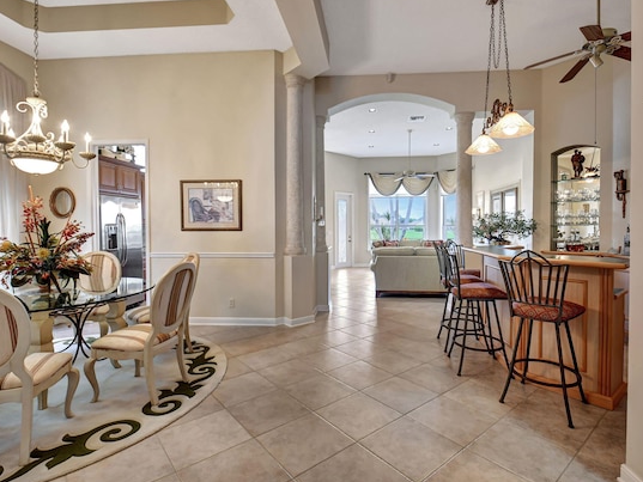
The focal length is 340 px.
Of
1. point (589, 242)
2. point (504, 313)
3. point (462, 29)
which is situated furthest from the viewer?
point (589, 242)

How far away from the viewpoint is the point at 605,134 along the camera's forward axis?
13.6ft

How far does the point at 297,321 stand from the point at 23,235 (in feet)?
11.2

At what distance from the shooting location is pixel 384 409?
233 cm

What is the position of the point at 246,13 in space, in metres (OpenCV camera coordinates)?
(-0.76, -2.34, 3.61)

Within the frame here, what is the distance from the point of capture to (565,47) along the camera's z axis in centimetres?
410

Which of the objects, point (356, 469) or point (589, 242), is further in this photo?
point (589, 242)

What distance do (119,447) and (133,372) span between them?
3.92ft

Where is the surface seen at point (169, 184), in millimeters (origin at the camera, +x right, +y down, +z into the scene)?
(-1920, -715, 4515)

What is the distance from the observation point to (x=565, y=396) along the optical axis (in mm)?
2028

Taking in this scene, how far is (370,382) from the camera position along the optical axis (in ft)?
9.02

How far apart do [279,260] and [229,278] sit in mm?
675

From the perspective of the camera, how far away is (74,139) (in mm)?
4590

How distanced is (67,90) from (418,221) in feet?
28.8

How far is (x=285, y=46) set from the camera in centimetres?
423

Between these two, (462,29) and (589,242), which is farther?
(589,242)

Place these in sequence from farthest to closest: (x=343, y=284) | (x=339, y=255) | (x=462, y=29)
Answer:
(x=339, y=255)
(x=343, y=284)
(x=462, y=29)

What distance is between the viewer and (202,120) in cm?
445

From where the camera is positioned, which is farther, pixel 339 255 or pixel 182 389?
pixel 339 255

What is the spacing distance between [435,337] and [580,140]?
330cm

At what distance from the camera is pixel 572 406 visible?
2.25m

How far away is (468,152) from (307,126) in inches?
84.3

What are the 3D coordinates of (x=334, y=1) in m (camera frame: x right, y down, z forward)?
(0.14, -2.34, 3.36)
